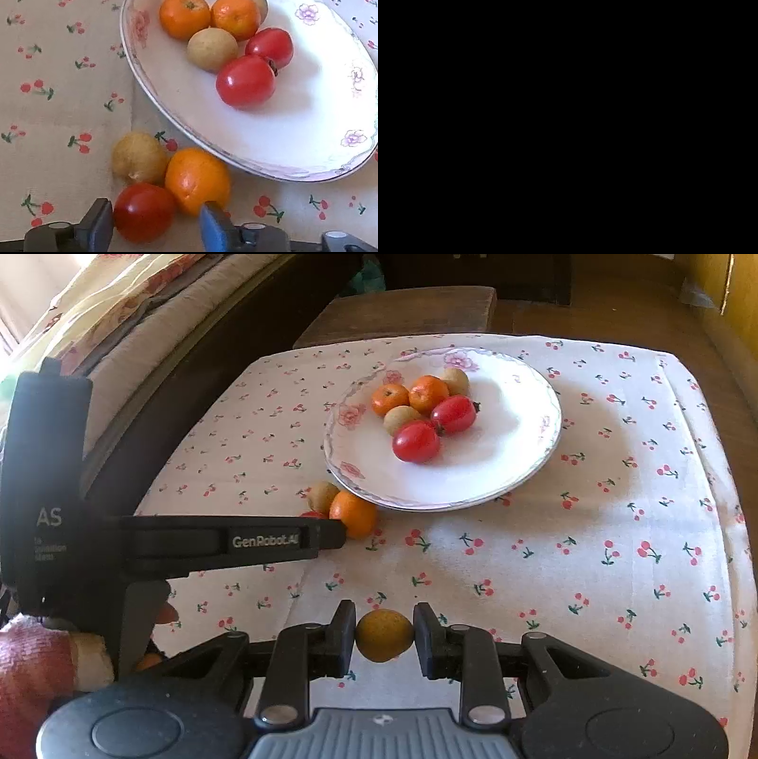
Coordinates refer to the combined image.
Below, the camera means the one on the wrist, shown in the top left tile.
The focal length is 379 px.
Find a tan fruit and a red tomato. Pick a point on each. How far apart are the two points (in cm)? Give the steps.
Tan fruit: at (138, 158), depth ≈ 17.7 cm
Red tomato: at (144, 211), depth ≈ 15.9 cm
Gap in the image plane ≈ 2.2 cm
Depth gap = 17.7 − 15.9 = 1.8 cm
Straight-line distance = √(gap in the image plane² + depth gap²) = √(2.2² + 1.8²) = 2.8 cm
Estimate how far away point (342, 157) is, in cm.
20.7
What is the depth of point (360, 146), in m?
0.208
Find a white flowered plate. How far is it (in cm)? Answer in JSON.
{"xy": [327, 134], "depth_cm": 23.0}
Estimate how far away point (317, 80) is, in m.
0.258
